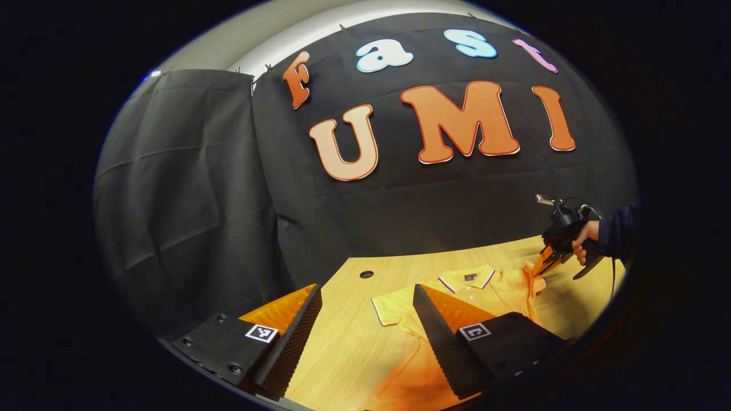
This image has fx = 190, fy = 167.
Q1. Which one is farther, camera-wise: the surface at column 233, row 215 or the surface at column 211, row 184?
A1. The surface at column 233, row 215.

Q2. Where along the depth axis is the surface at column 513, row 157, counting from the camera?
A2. 47.1 cm.

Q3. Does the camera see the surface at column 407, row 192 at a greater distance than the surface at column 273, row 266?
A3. No.

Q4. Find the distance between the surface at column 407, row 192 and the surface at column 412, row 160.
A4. 14.0 cm.

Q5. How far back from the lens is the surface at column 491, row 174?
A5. 53.5 cm.

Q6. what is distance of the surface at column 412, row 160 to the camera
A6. 62.1 cm.

